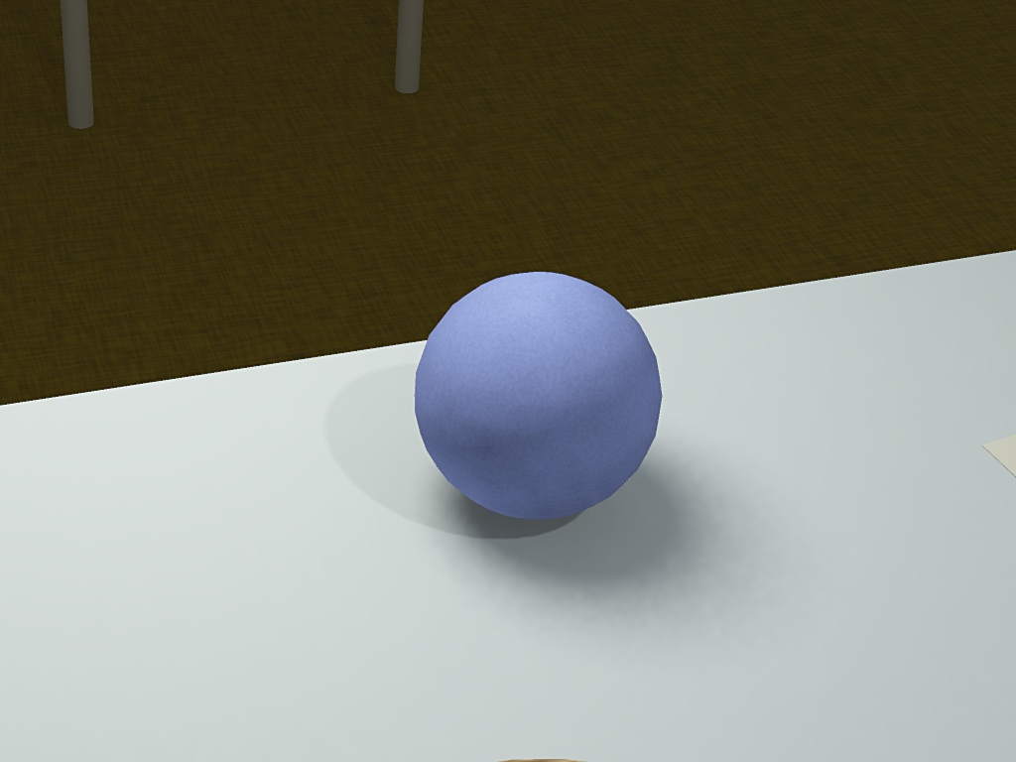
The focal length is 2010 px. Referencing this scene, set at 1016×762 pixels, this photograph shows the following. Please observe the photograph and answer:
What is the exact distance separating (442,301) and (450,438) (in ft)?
5.200

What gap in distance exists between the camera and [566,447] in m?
0.436

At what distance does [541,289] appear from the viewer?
1.461 ft

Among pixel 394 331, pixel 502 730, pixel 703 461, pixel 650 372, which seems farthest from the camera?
pixel 394 331

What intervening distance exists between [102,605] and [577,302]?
0.123 m

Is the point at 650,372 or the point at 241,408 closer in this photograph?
the point at 650,372

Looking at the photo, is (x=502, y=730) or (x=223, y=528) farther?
(x=223, y=528)

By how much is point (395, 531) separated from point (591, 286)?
0.072 m

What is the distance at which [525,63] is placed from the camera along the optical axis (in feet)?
7.948

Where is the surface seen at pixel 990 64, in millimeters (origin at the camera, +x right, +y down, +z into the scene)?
(604, -396, 2513)

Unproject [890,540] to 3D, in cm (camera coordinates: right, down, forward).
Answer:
(9.0, 3.8, 47.4)

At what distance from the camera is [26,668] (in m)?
0.421

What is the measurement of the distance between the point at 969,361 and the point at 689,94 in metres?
1.894

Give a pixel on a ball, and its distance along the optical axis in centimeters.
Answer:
[538,395], 43.3 centimeters

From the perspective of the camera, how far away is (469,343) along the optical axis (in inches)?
17.32

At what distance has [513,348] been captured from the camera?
435 millimetres

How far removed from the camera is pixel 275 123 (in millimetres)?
2269

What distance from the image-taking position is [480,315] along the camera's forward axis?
17.44 inches
